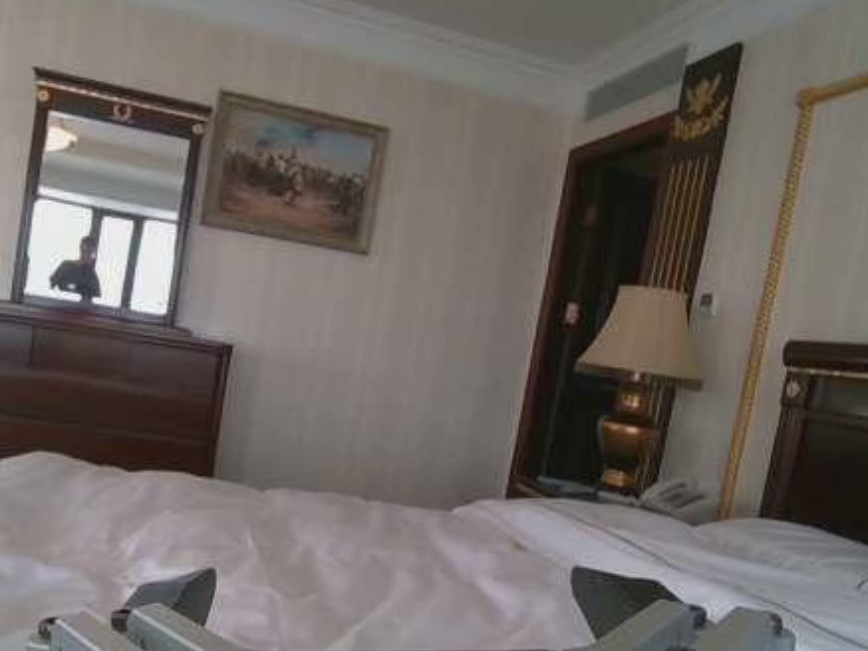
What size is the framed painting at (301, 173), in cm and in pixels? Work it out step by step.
Real size ≈ 78.6 cm
Opposite edges: (210, 157), (378, 188)
Size in the image = √((378 - 210)² + (188 - 157)²) = 171 px
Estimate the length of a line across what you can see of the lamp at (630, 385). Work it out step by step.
Real size ≈ 58.0 cm
Opposite edges: (599, 442), (682, 292)
Size in the image = √((682 - 599)² + (442 - 292)²) = 171 px
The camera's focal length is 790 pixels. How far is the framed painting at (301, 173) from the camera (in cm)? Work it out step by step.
Depth = focal length · real size / size in the image = 790 · 78.6 / 171 = 363.1 cm
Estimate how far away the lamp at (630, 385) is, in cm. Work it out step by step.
Depth = focal length · real size / size in the image = 790 · 58.0 / 171 = 268.0 cm
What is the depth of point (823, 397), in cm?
221.2
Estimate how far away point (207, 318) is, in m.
3.595
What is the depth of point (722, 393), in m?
2.651
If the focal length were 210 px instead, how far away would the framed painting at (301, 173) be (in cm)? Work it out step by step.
Depth = focal length · real size / size in the image = 210 · 78.6 / 171 = 96.5 cm
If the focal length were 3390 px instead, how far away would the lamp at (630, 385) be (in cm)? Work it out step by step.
Depth = focal length · real size / size in the image = 3390 · 58.0 / 171 = 1149.8 cm
